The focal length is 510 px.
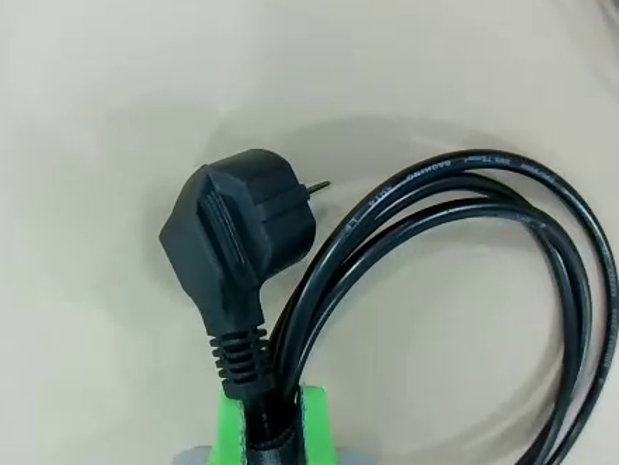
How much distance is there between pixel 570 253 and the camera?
0.591 feet

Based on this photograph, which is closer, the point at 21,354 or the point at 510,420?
the point at 21,354

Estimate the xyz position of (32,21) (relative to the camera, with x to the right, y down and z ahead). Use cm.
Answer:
(-9.5, -7.6, 14.9)

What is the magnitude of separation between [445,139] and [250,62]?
2.81 inches

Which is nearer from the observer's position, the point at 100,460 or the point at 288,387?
the point at 288,387

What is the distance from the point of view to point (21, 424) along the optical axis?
0.619 feet

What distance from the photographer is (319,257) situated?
144 millimetres

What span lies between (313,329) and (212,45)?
3.79 inches

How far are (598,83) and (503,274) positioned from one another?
0.280 ft

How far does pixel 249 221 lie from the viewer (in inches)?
4.80

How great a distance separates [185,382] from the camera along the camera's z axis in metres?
0.19

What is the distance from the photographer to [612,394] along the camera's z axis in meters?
0.21

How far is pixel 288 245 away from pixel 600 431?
0.663 ft

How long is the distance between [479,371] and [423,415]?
0.098 ft

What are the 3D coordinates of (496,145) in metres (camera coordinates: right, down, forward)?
(0.068, -0.032, 0.174)

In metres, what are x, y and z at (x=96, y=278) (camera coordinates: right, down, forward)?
(-0.078, 0.016, 0.175)

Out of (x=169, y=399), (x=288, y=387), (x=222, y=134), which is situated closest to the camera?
(x=288, y=387)

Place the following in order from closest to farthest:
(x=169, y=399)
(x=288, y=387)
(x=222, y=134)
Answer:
(x=288, y=387) < (x=222, y=134) < (x=169, y=399)

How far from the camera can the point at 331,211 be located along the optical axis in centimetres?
17.6

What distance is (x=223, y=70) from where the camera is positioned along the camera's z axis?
16.1 centimetres

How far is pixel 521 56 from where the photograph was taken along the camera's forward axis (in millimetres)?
167

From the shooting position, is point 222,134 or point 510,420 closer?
point 222,134

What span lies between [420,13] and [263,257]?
10.2 cm
